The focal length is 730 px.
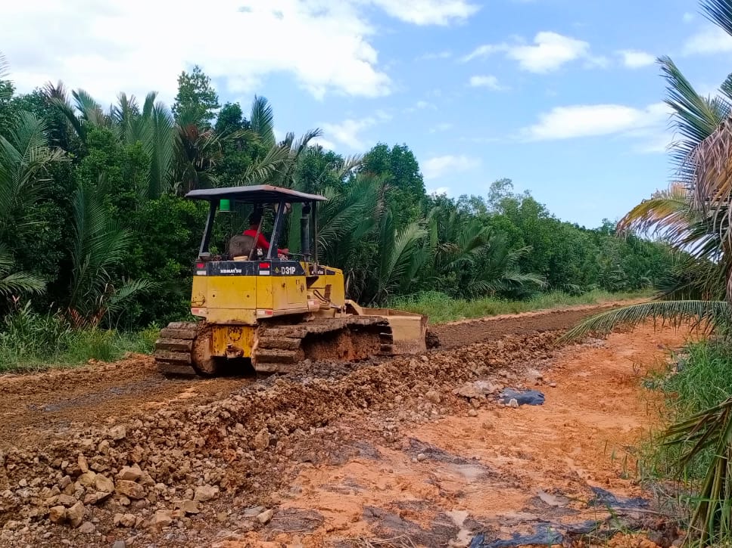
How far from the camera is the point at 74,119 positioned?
1590 cm

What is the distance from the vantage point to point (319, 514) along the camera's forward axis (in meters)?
4.89

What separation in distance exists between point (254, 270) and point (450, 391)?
297 cm

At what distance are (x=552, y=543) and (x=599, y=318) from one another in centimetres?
365

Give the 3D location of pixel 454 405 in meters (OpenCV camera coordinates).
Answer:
(1.06, 1.59, 8.83)

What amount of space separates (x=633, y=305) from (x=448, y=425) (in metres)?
2.35

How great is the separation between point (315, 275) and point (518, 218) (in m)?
25.1

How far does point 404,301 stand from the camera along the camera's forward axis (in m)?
22.8

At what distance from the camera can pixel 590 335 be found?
16.7 meters

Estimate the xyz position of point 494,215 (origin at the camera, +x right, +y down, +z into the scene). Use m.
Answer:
(5.91, -2.72, 33.84)

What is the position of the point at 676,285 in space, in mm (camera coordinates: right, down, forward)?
(4028, 147, 9681)

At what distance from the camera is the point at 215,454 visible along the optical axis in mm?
5871

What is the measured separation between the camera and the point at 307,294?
10.5 metres

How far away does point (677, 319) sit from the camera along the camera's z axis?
345 inches

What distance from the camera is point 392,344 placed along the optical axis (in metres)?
11.7

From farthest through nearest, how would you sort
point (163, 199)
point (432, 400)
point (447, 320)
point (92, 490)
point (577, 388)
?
point (447, 320) > point (163, 199) > point (577, 388) > point (432, 400) > point (92, 490)

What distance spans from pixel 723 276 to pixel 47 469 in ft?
23.5

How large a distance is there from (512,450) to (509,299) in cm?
2344

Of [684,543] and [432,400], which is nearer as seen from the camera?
[684,543]

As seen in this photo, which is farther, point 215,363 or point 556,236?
point 556,236

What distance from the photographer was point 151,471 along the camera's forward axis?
5.31m

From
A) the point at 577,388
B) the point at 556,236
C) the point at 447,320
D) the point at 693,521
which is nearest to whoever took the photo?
the point at 693,521

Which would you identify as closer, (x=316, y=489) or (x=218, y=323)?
(x=316, y=489)
